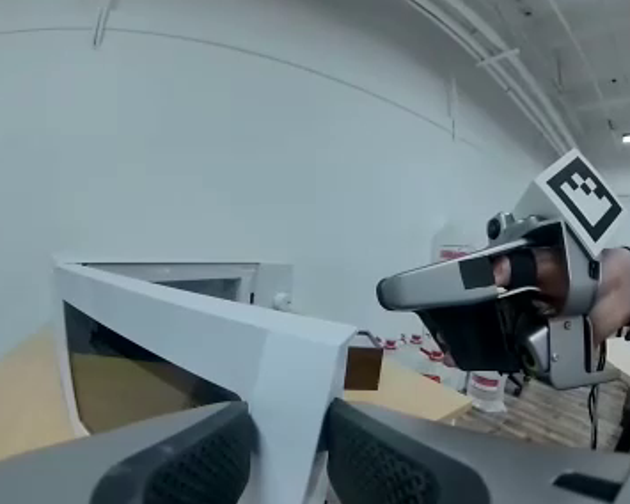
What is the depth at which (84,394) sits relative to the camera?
0.252m

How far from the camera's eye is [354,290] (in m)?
1.790

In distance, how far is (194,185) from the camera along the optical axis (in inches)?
49.87

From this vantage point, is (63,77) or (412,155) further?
(412,155)

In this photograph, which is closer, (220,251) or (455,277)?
(455,277)

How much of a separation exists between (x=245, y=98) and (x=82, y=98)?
86.7 centimetres

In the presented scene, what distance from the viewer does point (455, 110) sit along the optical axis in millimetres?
2434

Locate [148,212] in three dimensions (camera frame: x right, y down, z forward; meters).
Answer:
(-0.800, -0.205, 1.153)

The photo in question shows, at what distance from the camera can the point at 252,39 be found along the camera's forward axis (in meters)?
1.404

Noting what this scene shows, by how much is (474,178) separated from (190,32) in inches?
108.11

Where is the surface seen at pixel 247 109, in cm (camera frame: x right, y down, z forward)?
(-36.4, -81.3, 140.1)

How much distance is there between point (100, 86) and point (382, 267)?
2.032 m

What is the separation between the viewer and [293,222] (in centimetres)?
155.4

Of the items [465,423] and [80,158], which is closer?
[80,158]

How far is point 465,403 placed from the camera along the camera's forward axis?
498 mm

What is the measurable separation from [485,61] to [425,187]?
136.4 cm

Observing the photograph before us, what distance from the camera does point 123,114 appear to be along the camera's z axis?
1.069 metres

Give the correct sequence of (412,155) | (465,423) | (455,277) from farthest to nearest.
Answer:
(412,155) > (465,423) > (455,277)

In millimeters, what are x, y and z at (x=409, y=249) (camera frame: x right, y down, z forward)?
(732, -25, 2062)

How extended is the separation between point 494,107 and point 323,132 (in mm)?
2772

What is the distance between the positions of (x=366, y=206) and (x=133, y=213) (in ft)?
4.628

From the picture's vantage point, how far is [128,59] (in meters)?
1.056

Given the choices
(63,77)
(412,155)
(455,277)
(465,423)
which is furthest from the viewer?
(412,155)
